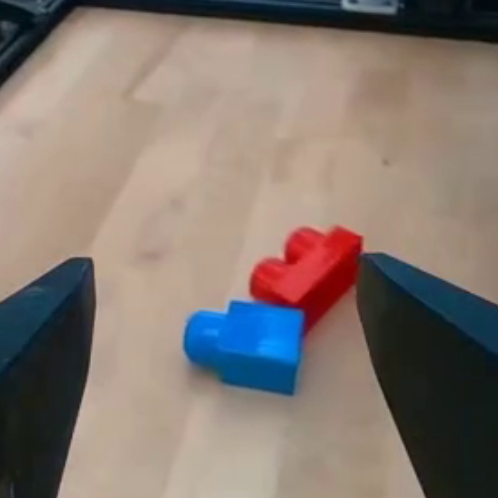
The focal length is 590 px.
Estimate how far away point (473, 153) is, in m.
0.427
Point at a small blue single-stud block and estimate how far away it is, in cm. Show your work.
Location: (241, 341)
Endpoints: (184, 333), (299, 353)
Span in the image = √((299 - 184)² + (353 - 333)²) = 117 px
Actual span ≈ 5.8 cm
Depth = focal length · actual span / span in the image = 590 · 5.8 / 117 = 29.2 cm
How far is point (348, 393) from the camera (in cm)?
29.8
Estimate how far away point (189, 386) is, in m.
0.308
